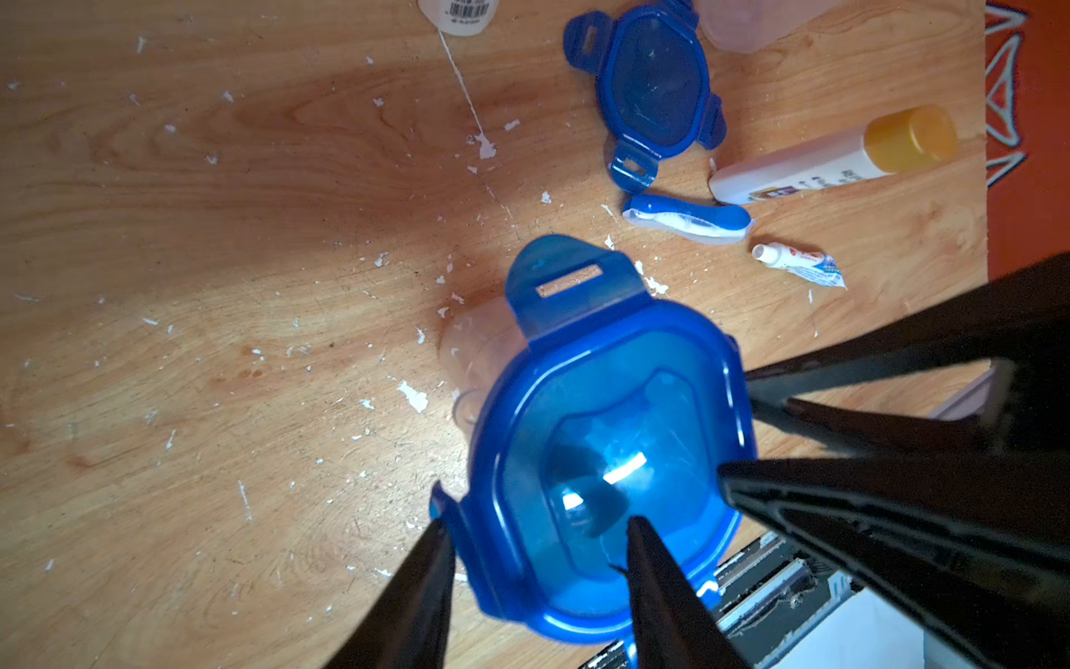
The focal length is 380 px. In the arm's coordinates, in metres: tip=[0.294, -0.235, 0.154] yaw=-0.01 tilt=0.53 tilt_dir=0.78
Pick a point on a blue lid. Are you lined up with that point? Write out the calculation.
Blue lid: at (607, 440)
Spot straight below the gripper: (541, 536)
Gap right in the image ~ 0.017 m
Gap up in the image ~ 0.022 m
Image right, in the arm's axes = (cos(yaw), sin(yaw)) = (cos(-0.01), sin(-0.01)) = (1.000, -0.010)
Image up, in the arm's axes = (-sin(yaw), cos(yaw)) = (0.010, 1.000)
Move = gap right * image right + gap up * image up = 0.017 * (1.000, -0.010) + 0.022 * (0.010, 1.000) = (0.017, 0.022) m
Goal = tip + move = (0.294, -0.235) + (0.017, 0.022) = (0.311, -0.213) m
Distance to move = sqrt(0.017**2 + 0.022**2) = 0.028 m
Lined up (within 0.02 m)? 0.028 >= 0.02, so no
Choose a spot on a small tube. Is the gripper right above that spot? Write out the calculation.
Small tube: at (799, 267)
Spot straight below the gripper: (541, 536)
Gap right in the image ~ 0.266 m
Gap up in the image ~ 0.071 m
Image right, in the arm's axes = (cos(yaw), sin(yaw)) = (cos(-0.01), sin(-0.01)) = (1.000, -0.010)
Image up, in the arm's axes = (-sin(yaw), cos(yaw)) = (0.010, 1.000)
Move = gap right * image right + gap up * image up = 0.266 * (1.000, -0.010) + 0.071 * (0.010, 1.000) = (0.267, 0.068) m
Goal = tip + move = (0.294, -0.235) + (0.267, 0.068) = (0.561, -0.167) m
Distance to move = sqrt(0.267**2 + 0.068**2) = 0.276 m
Lined up (within 0.02 m)? 0.276 >= 0.02, so no
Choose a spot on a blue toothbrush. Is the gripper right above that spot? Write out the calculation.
Blue toothbrush: at (690, 218)
Spot straight below the gripper: (541, 536)
Gap right in the image ~ 0.159 m
Gap up in the image ~ 0.101 m
Image right, in the arm's axes = (cos(yaw), sin(yaw)) = (cos(-0.01), sin(-0.01)) = (1.000, -0.010)
Image up, in the arm's axes = (-sin(yaw), cos(yaw)) = (0.010, 1.000)
Move = gap right * image right + gap up * image up = 0.159 * (1.000, -0.010) + 0.101 * (0.010, 1.000) = (0.160, 0.099) m
Goal = tip + move = (0.294, -0.235) + (0.160, 0.099) = (0.454, -0.136) m
Distance to move = sqrt(0.160**2 + 0.099**2) = 0.188 m
Lined up (within 0.02 m)? 0.188 >= 0.02, so no
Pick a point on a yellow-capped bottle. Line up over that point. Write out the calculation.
Yellow-capped bottle: at (828, 155)
Spot straight below the gripper: (541, 536)
Gap right in the image ~ 0.185 m
Gap up in the image ~ 0.122 m
Image right, in the arm's axes = (cos(yaw), sin(yaw)) = (cos(-0.01), sin(-0.01)) = (1.000, -0.010)
Image up, in the arm's axes = (-sin(yaw), cos(yaw)) = (0.010, 1.000)
Move = gap right * image right + gap up * image up = 0.185 * (1.000, -0.010) + 0.122 * (0.010, 1.000) = (0.186, 0.120) m
Goal = tip + move = (0.294, -0.235) + (0.186, 0.120) = (0.480, -0.115) m
Distance to move = sqrt(0.186**2 + 0.120**2) = 0.221 m
Lined up before moving (within 0.02 m)? 0.221 >= 0.02, so no
